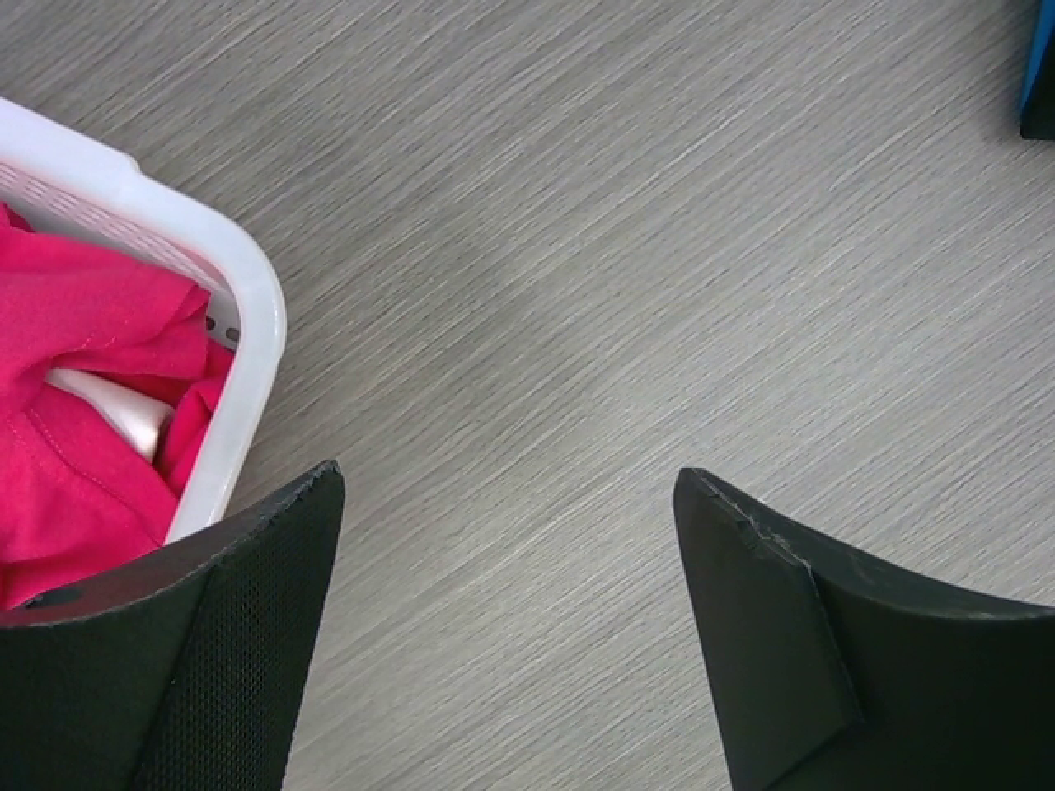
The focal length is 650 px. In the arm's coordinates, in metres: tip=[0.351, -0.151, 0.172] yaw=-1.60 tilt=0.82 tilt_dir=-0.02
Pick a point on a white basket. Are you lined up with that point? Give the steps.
White basket: pixel (68, 182)
Spot straight below the gripper: (520, 418)
Offset right in the picture ≈ -0.134 m
Offset up in the picture ≈ 0.080 m
Picture right, in the arm's axes = (cos(yaw), sin(yaw)) = (cos(-1.60), sin(-1.60)) = (-0.029, -1.000)
Picture up, in the arm's axes = (-sin(yaw), cos(yaw)) = (1.000, -0.029)
Move = offset right × picture right + offset up × picture up = -0.134 × (-0.029, -1.000) + 0.080 × (1.000, -0.029) = (0.084, 0.132) m
Target = tip + move = (0.351, -0.151) + (0.084, 0.132) = (0.435, -0.019) m
Length of the move = √(0.084² + 0.132²) = 0.156 m
Lined up (within 0.02 m)? 0.156 ≥ 0.02, so no
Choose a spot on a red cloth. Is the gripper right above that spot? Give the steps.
Red cloth: pixel (89, 506)
Spot straight below the gripper: (520, 418)
Offset right in the picture ≈ -0.162 m
Offset up in the picture ≈ -0.028 m
Picture right, in the arm's axes = (cos(yaw), sin(yaw)) = (cos(-1.60), sin(-1.60)) = (-0.029, -1.000)
Picture up, in the arm's axes = (-sin(yaw), cos(yaw)) = (1.000, -0.029)
Move = offset right × picture right + offset up × picture up = -0.162 × (-0.029, -1.000) + (-0.028) × (1.000, -0.029) = (-0.023, 0.163) m
Target = tip + move = (0.351, -0.151) + (-0.023, 0.163) = (0.328, 0.012) m
Length of the move = √((-0.023)² + 0.163²) = 0.165 m
Lined up (within 0.02 m)? 0.165 ≥ 0.02, so no
